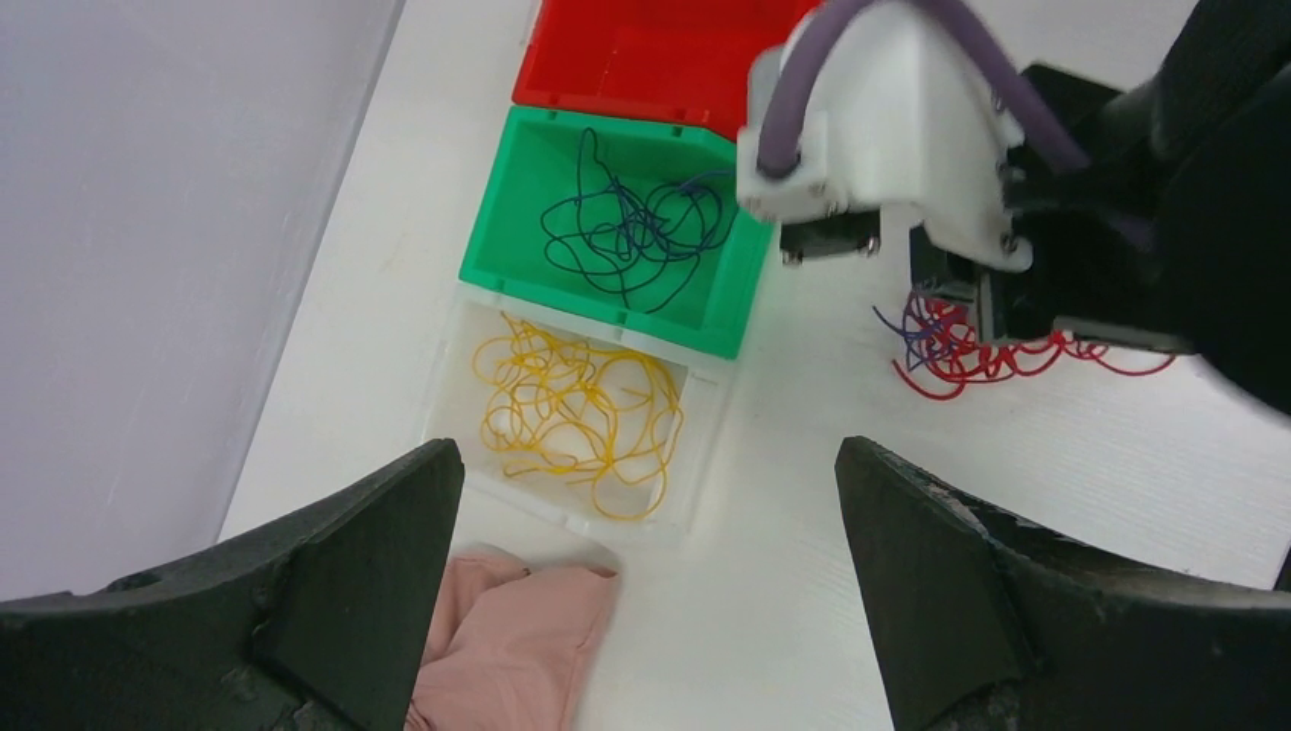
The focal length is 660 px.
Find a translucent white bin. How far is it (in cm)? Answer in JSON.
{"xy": [539, 494], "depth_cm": 39.2}
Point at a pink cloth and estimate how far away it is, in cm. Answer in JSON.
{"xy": [518, 625], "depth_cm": 41.6}
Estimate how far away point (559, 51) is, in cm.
44.2
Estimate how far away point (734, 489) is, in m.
0.42
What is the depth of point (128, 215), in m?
0.48
